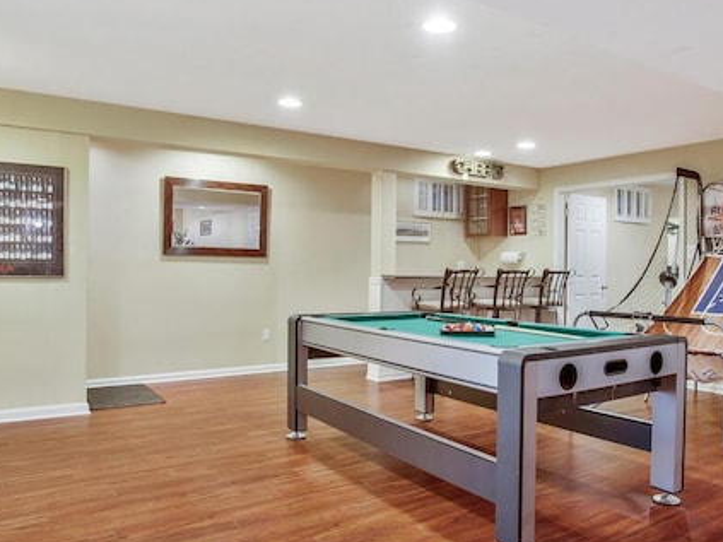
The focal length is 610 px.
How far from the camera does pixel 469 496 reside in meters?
3.03

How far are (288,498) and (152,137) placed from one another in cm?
318

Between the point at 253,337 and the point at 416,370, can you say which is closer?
the point at 416,370

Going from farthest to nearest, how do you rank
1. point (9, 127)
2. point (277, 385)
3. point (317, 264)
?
point (317, 264), point (277, 385), point (9, 127)

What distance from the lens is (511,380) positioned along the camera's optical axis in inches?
91.4

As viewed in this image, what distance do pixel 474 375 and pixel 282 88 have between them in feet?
8.50

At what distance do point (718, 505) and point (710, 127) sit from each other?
3.27 m

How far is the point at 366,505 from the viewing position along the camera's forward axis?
295 cm

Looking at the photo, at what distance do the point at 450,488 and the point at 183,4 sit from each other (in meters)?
2.70

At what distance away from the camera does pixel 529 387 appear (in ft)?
7.61

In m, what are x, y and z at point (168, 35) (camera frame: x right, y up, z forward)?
(-1.01, 1.25, 3.33)

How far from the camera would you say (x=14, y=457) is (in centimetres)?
383

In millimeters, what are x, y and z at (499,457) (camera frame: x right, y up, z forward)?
(552, -738, 2390)

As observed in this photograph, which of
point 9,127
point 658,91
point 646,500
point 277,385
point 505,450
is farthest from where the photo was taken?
point 277,385

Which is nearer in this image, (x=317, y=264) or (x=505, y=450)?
(x=505, y=450)

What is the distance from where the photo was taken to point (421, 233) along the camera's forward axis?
774cm

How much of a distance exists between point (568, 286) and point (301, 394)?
4092mm

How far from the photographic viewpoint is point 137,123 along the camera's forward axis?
16.2 ft

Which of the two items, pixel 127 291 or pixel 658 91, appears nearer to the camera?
pixel 658 91

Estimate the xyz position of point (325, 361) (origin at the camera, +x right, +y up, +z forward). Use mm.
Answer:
(-395, -1042, 7144)

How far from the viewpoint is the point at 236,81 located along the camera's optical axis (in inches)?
163

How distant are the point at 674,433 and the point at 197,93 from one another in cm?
374

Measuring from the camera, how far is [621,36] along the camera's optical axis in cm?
253
